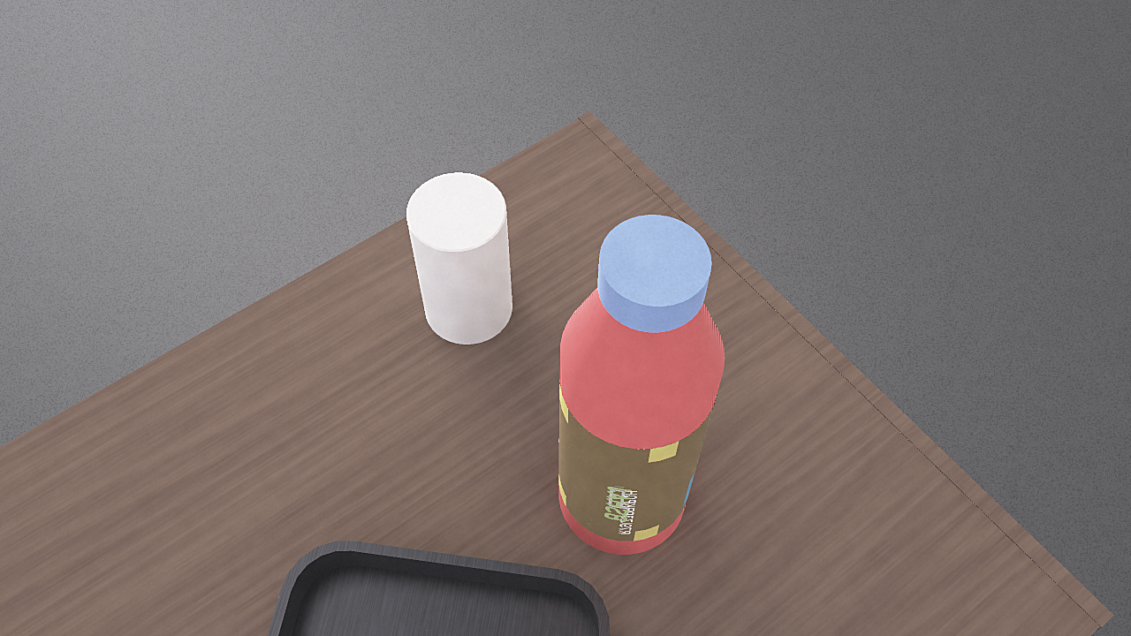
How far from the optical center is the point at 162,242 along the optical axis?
1390mm

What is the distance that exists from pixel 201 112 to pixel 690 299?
1.394m

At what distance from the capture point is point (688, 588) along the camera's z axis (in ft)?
1.295

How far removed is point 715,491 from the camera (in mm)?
416

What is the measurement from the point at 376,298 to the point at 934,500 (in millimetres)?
249

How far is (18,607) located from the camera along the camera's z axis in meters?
0.389

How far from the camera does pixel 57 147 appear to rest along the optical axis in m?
1.477

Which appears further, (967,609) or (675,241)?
(967,609)

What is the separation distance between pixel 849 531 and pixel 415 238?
0.667ft

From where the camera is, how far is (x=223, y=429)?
42.8cm

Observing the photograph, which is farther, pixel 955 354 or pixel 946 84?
pixel 946 84

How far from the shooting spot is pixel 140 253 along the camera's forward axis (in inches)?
54.33

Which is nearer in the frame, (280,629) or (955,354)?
(280,629)

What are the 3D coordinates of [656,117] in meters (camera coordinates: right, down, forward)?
(0.132, -0.291, 1.517)

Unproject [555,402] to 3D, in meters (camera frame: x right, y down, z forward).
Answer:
(-0.004, 0.035, 0.436)

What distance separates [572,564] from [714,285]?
144 mm

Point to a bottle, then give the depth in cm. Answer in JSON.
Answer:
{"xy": [637, 386], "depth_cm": 29.8}

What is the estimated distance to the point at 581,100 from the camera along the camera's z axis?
1534 millimetres
